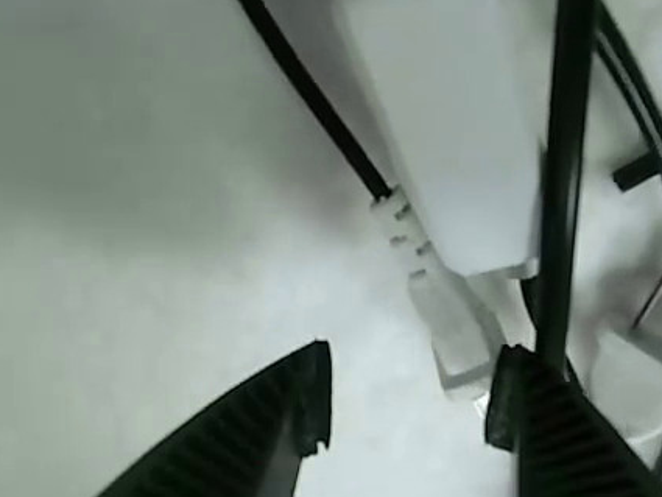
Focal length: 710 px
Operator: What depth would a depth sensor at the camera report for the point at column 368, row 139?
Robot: Its depth is about 5.1 inches.
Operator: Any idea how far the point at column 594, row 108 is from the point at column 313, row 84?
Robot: 2.0 inches or so.
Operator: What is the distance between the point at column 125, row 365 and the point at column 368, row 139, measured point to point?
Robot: About 2.8 inches apart.
